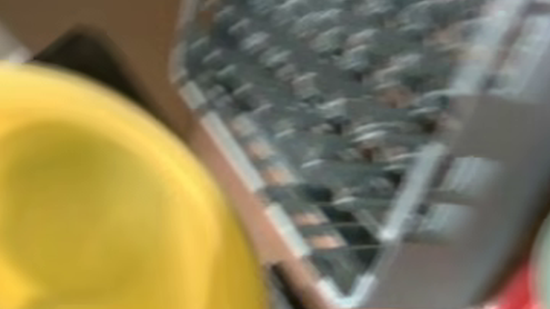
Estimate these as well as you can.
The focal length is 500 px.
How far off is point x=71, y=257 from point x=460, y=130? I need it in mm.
About 220 mm, straight-line.
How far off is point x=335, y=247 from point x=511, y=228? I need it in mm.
About 129 mm, straight-line.
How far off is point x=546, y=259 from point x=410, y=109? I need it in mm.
About 180 mm, straight-line.
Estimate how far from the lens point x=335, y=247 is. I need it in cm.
40.1 cm, roughly.
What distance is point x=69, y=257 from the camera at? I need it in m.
It's 0.120 m away.
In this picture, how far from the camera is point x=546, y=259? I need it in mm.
It's 269 mm away.
